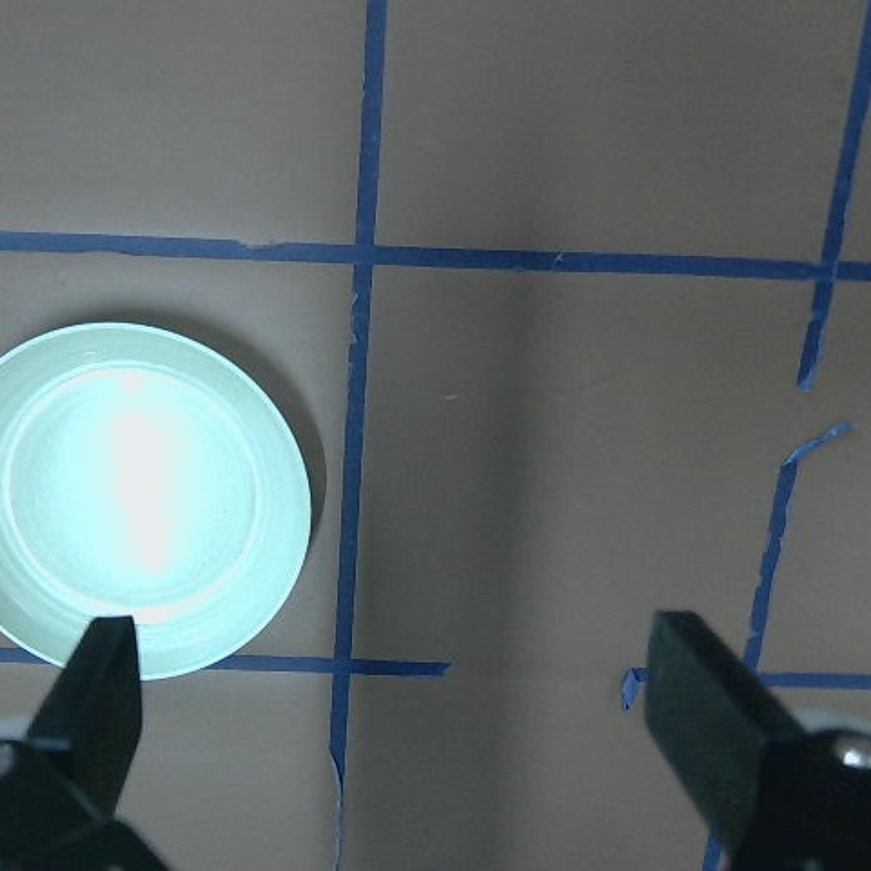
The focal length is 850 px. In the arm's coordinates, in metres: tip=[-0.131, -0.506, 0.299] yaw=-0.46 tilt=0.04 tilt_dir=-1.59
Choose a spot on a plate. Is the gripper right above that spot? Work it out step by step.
Plate: at (120, 476)
Spot straight below the gripper: (355, 369)
Gap right in the image ≈ -0.126 m
Gap up in the image ≈ -0.056 m
Image right, in the arm's axes = (cos(yaw), sin(yaw)) = (cos(-0.46), sin(-0.46)) = (0.896, -0.444)
Image up, in the arm's axes = (-sin(yaw), cos(yaw)) = (0.444, 0.896)
Move = gap right × image right + gap up × image up = -0.126 × (0.896, -0.444) + (-0.056) × (0.444, 0.896) = (-0.138, 0.006) m
New position = tip + move = (-0.131, -0.506) + (-0.138, 0.006) = (-0.269, -0.500) m
Length of the move = √((-0.138)² + 0.006²) = 0.138 m
Lined up (within 0.02 m)? 0.138 ≥ 0.02, so no
